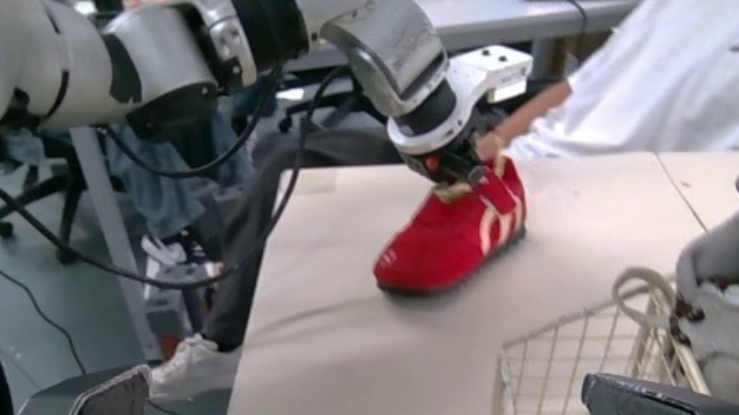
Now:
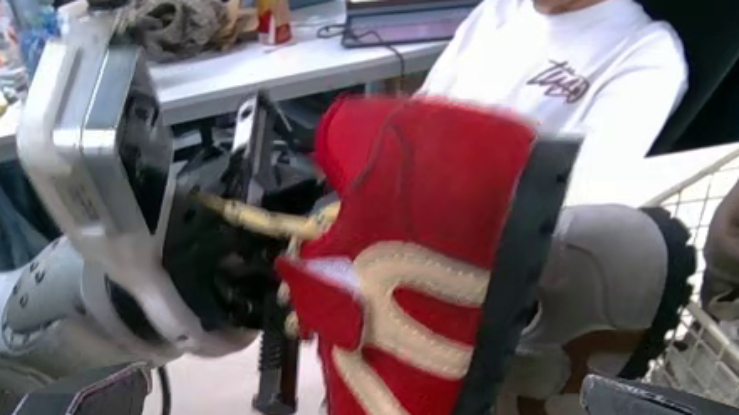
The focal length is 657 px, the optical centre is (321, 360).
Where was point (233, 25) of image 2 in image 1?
out of view
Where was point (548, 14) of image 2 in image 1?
out of view
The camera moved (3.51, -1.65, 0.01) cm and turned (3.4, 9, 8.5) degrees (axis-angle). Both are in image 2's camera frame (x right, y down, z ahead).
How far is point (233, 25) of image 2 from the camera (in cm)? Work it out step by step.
Same point in image 1: out of view, so can't triangulate
Estimated depth ~ 129.1 cm
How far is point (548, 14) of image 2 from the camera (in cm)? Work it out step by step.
Same point in image 1: out of view, so can't triangulate
Estimated depth ~ 90.7 cm
